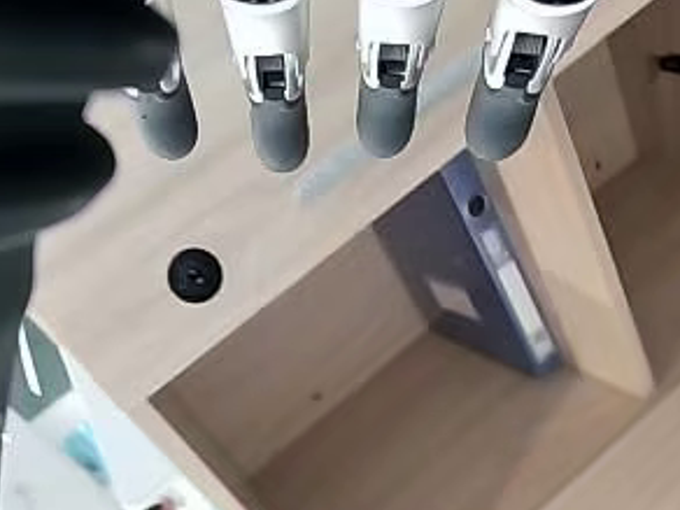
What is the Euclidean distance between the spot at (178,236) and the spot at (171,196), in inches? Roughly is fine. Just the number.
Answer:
1
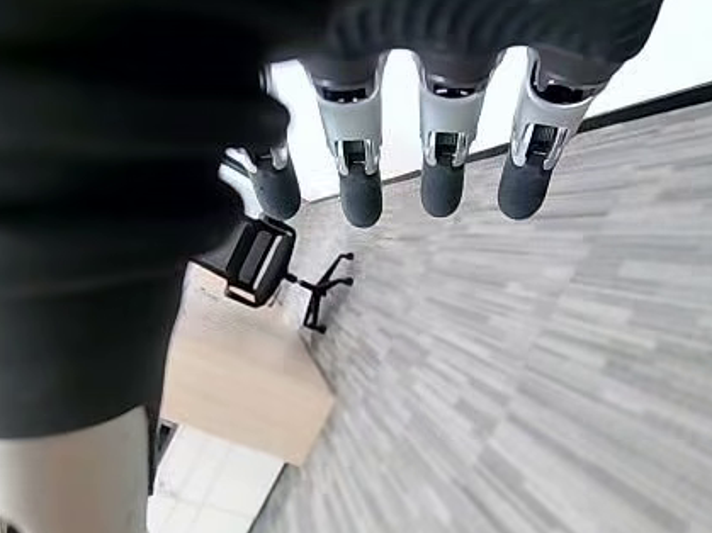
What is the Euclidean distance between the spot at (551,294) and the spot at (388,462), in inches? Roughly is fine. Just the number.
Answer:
26
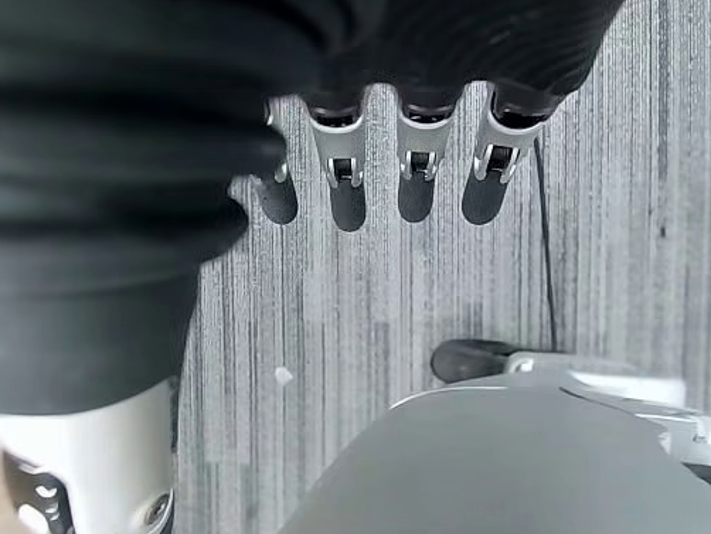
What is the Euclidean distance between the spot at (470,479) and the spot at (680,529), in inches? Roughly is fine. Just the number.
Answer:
2
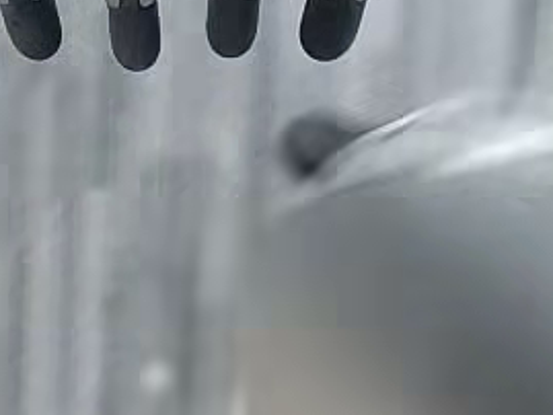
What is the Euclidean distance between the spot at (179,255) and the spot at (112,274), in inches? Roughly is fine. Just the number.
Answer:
3
